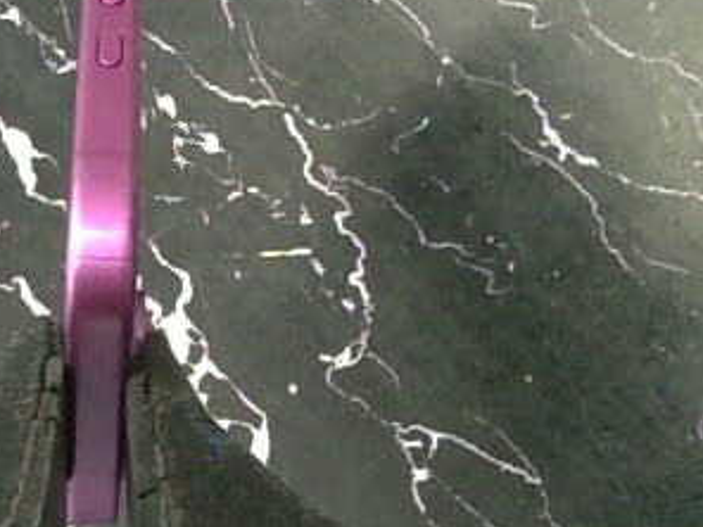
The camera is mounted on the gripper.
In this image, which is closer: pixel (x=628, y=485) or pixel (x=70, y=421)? pixel (x=70, y=421)
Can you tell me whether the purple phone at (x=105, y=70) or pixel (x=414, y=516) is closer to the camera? purple phone at (x=105, y=70)
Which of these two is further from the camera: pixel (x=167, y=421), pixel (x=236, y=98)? pixel (x=236, y=98)
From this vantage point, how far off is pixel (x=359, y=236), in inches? 12.0
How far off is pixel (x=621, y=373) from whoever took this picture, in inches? 10.9
